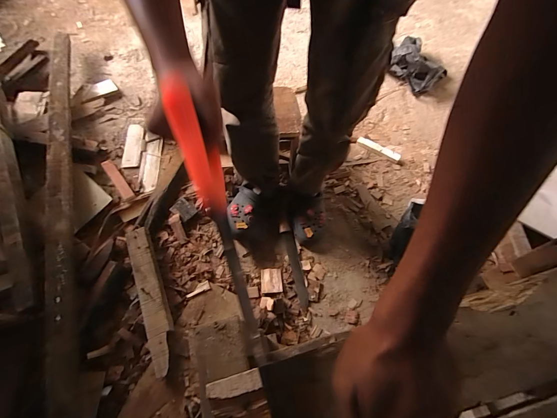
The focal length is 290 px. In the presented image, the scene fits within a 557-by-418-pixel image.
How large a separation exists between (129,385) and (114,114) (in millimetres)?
990

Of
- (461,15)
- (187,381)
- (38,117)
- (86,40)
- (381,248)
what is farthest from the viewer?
(461,15)

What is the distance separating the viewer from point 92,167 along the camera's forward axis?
1.032 metres

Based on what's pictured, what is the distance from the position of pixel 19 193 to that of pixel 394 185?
1.181 m

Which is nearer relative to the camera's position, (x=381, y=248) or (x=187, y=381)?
(x=187, y=381)

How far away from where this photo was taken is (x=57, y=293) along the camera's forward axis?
0.732m

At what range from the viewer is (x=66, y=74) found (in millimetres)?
1184

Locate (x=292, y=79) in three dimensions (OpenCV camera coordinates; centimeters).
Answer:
(6.8, -61.6, 140.2)

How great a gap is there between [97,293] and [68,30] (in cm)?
143.0

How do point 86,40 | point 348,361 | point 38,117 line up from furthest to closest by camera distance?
point 86,40 > point 38,117 > point 348,361

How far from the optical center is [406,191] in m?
1.032

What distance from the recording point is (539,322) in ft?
0.868

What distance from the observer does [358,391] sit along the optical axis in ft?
0.711

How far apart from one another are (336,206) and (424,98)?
736mm

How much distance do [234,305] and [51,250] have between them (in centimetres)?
50.6

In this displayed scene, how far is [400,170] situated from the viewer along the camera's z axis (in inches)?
42.30

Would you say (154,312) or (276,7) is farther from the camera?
(154,312)

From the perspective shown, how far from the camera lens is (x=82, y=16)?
1555 mm

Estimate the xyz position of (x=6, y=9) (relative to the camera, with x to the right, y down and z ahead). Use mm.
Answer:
(-1428, -1045, 1542)

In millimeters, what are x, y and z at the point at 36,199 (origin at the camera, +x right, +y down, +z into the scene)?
(-727, -28, 883)

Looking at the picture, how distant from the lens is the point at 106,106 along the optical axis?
1.209 meters

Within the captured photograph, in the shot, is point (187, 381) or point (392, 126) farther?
point (392, 126)

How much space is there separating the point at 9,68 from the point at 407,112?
5.618 ft
